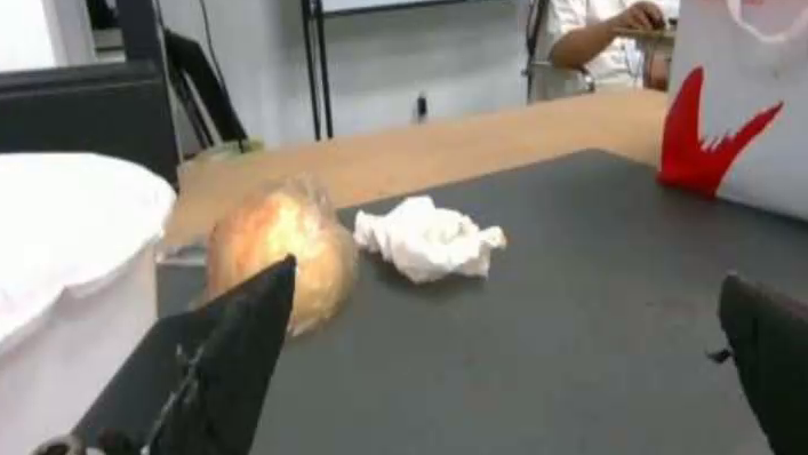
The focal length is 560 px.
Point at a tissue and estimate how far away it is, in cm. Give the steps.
Location: (426, 240)
Edge pixels: (410, 279), (441, 208)
Size in pixels = sqrt((441 - 410)**2 + (279 - 208)**2) = 77 px
True size ~ 5.5 cm
Distance = focal length * true size / size in pixels = 560 * 5.5 / 77 = 40.0 cm
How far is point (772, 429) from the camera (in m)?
0.11
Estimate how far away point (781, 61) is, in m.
0.39
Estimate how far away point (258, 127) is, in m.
2.83
